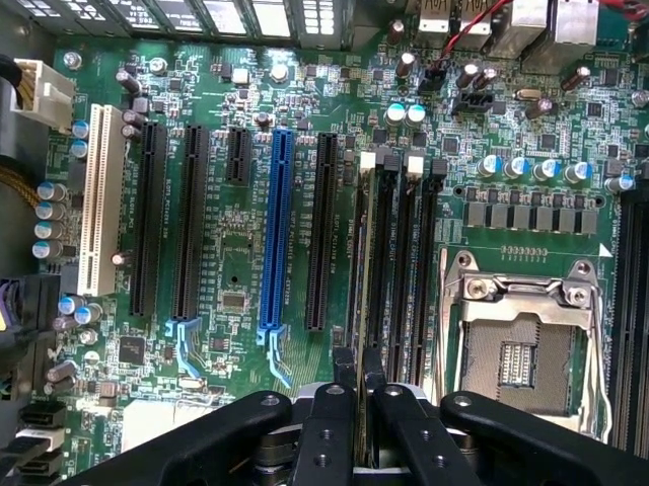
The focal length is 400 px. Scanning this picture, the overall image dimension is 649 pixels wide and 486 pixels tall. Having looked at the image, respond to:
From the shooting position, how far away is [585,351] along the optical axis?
18.4 cm

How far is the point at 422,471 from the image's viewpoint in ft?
0.241

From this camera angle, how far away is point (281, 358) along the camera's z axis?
0.616 ft

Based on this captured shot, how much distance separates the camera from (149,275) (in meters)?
0.184

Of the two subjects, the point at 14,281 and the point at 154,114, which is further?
the point at 154,114

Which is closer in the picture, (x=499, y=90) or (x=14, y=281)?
(x=14, y=281)

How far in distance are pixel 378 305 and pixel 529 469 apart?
102 mm

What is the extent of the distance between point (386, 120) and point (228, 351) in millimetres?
131

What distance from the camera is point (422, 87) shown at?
183 mm

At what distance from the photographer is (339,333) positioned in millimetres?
187

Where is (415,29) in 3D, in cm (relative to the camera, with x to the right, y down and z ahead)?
(4.2, -10.0, 18.2)

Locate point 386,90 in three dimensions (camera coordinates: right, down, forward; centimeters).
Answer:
(3.0, -7.4, 18.8)

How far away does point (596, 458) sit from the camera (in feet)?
0.256

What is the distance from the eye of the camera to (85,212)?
17.4cm

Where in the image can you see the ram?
(362, 305)

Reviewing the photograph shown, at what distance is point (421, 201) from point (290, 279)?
0.071 m

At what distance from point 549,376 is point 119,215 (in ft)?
0.704
